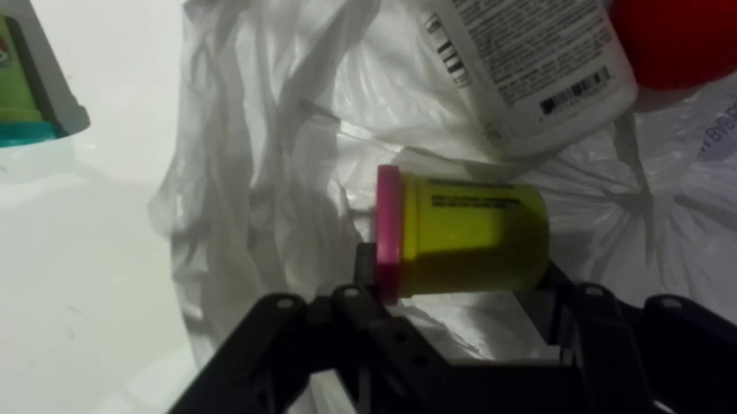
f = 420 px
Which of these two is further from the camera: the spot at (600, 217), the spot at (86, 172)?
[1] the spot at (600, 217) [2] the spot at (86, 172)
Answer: 2
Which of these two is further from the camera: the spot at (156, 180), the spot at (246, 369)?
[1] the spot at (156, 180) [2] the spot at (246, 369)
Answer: 1
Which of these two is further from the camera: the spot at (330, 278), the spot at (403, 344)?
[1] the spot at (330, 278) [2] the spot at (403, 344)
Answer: 1
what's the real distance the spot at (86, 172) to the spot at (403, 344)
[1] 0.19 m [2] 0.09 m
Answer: 1
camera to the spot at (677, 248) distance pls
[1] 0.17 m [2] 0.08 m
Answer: 1
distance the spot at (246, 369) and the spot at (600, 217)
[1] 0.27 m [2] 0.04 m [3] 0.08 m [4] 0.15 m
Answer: 4
